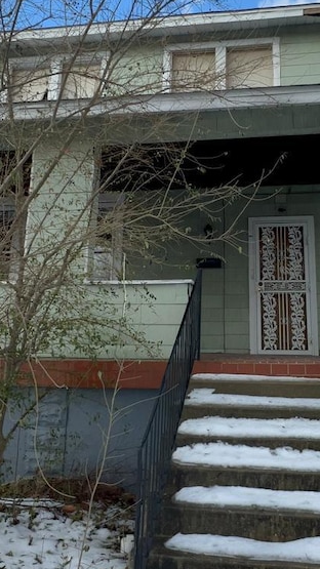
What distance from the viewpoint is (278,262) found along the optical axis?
778 cm

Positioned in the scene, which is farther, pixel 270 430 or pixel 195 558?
pixel 270 430

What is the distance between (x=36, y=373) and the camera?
551 centimetres

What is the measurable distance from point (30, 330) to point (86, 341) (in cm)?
129

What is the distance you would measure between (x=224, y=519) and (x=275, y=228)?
16.6 ft

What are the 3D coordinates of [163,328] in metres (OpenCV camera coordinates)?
(0.05, 0.46, 5.83)

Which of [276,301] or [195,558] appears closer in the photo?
[195,558]

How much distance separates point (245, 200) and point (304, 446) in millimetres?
4566

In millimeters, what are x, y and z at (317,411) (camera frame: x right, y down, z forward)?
(1318, 1045, 4462)

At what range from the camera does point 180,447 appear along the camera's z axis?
4200mm

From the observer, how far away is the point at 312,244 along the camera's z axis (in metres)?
7.70

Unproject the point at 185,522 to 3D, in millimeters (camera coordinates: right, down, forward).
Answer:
(173, 1546, 3623)

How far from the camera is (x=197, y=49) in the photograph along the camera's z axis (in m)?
7.41

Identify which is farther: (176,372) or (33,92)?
(33,92)

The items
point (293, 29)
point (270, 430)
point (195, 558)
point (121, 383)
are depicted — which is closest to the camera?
point (195, 558)

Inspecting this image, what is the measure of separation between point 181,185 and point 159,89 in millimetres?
2380

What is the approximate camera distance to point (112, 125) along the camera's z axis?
4832mm

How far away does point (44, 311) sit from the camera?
4.71 meters

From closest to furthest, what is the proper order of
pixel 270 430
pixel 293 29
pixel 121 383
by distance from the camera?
pixel 270 430, pixel 121 383, pixel 293 29

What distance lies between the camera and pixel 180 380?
4.67 m

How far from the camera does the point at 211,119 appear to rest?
6009 mm

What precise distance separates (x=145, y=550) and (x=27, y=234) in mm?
3075

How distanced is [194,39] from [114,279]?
3.31m
